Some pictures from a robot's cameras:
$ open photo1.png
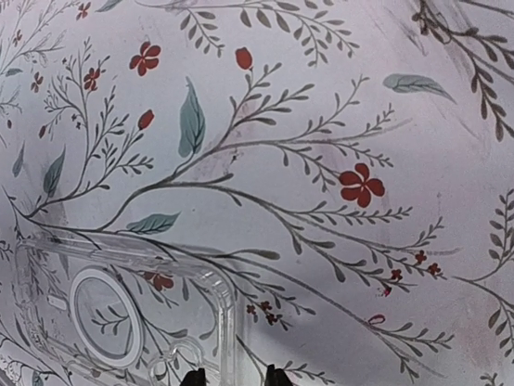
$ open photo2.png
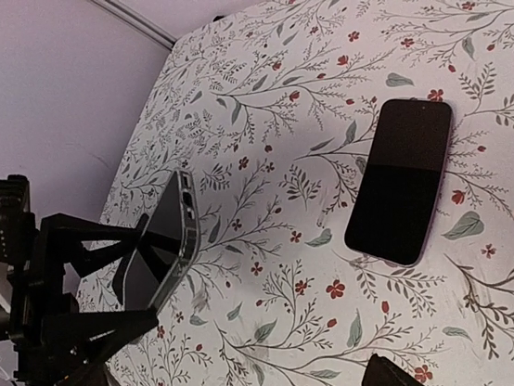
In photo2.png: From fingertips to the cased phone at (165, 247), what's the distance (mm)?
Roughly 124 mm.

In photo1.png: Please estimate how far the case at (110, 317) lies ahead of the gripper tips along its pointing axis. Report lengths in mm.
Estimated 53 mm.

